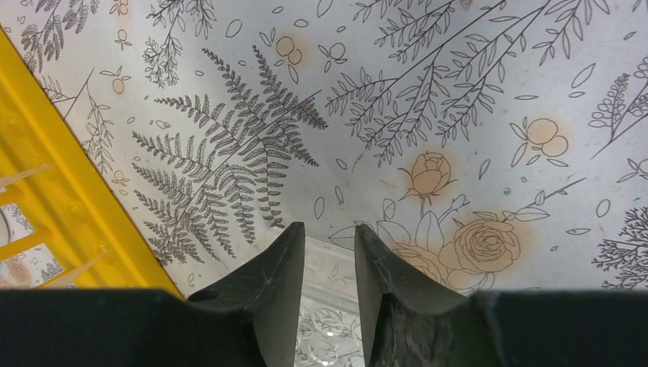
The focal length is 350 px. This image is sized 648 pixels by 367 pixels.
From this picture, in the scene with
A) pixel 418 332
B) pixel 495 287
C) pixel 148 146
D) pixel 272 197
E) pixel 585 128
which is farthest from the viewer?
pixel 148 146

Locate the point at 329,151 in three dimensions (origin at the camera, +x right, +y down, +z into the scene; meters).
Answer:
(0.002, -0.015, 0.164)

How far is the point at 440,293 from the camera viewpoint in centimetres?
7.6

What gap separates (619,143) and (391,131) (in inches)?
3.22

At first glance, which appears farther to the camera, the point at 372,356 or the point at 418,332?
the point at 372,356

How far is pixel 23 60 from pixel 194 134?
0.13m

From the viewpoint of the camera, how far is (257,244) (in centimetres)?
19.8

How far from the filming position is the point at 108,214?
0.22 meters

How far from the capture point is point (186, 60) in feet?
0.58

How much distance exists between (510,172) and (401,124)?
0.156 feet

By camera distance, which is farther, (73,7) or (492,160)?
(73,7)

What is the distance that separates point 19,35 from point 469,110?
257mm

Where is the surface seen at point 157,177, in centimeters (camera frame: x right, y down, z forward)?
(-9.9, -0.3, 21.0)

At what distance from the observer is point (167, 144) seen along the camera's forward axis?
198 millimetres

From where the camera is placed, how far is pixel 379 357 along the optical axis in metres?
0.07

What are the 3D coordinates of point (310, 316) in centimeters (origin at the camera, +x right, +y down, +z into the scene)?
(-0.8, 7.6, 20.0)

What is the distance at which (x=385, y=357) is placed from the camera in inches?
2.58

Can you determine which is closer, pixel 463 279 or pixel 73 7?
pixel 463 279

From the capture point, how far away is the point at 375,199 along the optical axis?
163 millimetres

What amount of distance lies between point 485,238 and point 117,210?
214 millimetres

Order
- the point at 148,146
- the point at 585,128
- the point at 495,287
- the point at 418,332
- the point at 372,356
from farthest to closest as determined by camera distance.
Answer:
the point at 148,146 > the point at 495,287 > the point at 585,128 > the point at 372,356 > the point at 418,332

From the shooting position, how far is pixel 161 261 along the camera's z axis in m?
0.23

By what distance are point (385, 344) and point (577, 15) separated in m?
0.12
